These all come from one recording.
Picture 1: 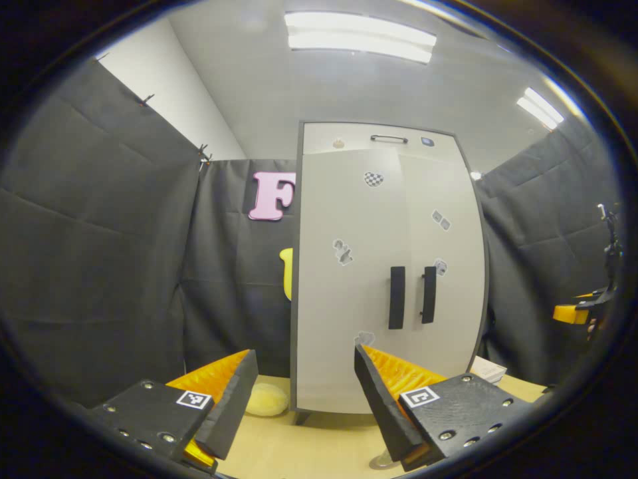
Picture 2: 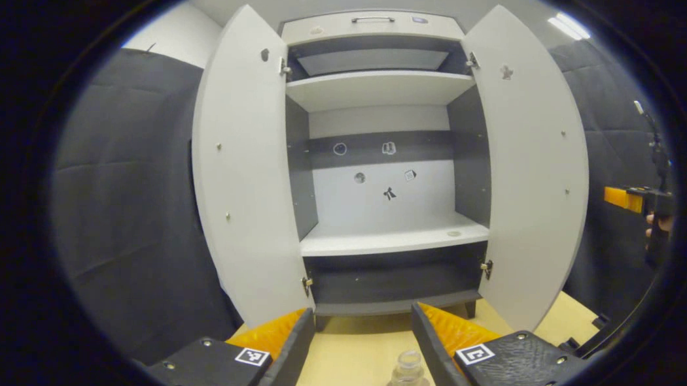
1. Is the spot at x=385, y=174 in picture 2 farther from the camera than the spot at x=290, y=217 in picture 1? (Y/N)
N
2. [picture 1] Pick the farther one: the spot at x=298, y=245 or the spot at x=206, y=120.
The spot at x=206, y=120
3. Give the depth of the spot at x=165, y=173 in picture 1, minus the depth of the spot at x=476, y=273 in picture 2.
12.9 in
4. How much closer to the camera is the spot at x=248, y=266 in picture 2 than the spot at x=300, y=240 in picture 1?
8.8 in
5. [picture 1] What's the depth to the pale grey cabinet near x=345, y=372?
16.9 in
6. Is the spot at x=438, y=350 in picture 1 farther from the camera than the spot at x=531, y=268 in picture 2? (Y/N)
Y
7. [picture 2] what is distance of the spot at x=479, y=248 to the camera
19.1 in
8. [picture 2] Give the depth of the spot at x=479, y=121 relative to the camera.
17.4 in
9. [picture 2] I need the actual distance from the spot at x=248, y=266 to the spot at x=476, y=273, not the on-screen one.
23.5 in
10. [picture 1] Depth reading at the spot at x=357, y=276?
18.7 in
